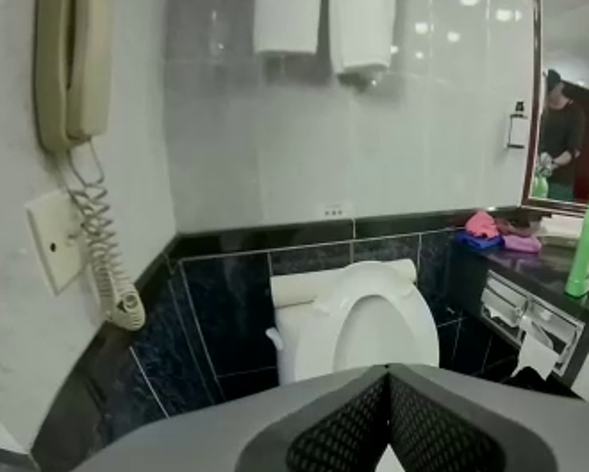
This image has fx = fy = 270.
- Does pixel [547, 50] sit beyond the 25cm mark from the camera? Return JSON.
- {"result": true}
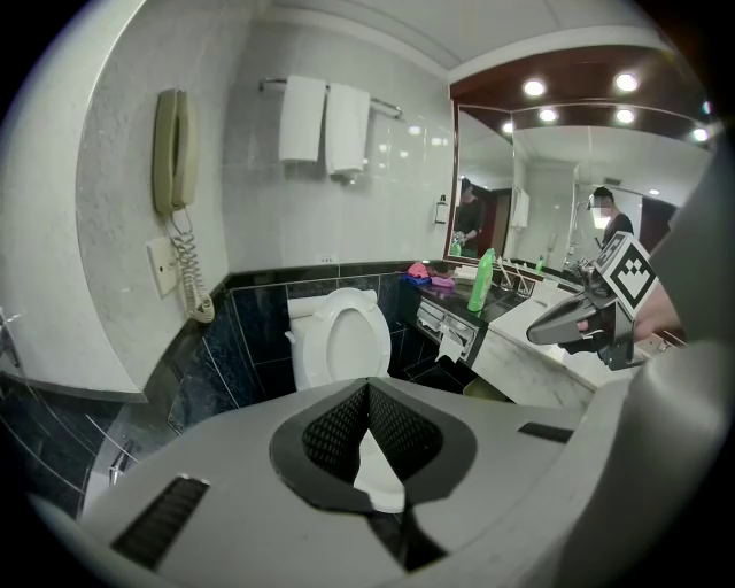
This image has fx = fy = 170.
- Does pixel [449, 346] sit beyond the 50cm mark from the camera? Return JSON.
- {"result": true}
